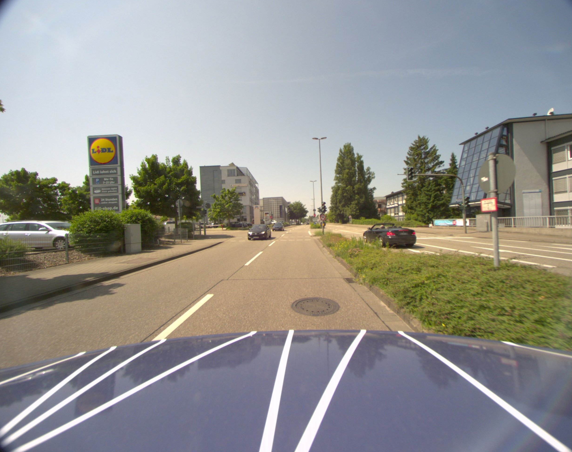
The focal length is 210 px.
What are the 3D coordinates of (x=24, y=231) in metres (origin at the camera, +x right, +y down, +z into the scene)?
(-12.26, 0.25, 10.35)

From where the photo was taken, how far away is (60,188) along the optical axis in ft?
96.1

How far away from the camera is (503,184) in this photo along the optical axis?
2.88m

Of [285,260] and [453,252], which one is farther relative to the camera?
[453,252]

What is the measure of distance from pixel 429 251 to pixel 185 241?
57.3 ft

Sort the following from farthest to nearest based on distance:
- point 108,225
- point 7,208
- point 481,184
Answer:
point 7,208
point 108,225
point 481,184

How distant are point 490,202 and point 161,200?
22.7 metres

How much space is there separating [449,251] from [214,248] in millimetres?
13295

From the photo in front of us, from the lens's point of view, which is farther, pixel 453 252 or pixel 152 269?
pixel 453 252

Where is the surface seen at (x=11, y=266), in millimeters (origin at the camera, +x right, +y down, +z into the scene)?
(-8897, 1314, 7163)

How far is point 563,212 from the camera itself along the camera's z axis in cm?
2362

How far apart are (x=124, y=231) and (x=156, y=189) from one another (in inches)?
410

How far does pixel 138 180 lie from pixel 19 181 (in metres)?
18.0

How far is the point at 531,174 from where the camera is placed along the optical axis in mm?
24681

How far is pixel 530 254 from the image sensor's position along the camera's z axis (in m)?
8.94

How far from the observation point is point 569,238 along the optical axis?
556 inches

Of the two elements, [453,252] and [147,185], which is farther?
[147,185]

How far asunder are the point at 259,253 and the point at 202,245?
17.9 feet

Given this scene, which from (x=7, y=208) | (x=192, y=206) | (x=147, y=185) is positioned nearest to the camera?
(x=147, y=185)

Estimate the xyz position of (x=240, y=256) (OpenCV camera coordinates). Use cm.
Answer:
(-221, 152, 1061)

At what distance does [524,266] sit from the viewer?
22.7 feet

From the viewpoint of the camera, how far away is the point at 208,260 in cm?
977

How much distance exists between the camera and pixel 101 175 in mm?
14664
